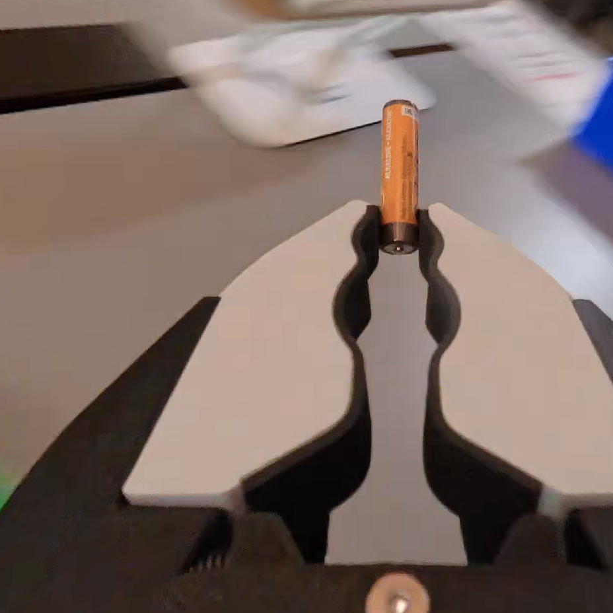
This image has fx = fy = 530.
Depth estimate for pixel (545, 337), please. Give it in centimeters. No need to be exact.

Approximately 8 cm

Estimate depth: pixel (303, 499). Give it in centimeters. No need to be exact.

Approximately 7 cm

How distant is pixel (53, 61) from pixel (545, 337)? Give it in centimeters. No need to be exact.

Approximately 52 cm

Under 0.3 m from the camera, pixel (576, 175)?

No

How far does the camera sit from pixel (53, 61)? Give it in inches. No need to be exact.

Approximately 19 in

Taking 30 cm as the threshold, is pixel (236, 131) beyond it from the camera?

Yes

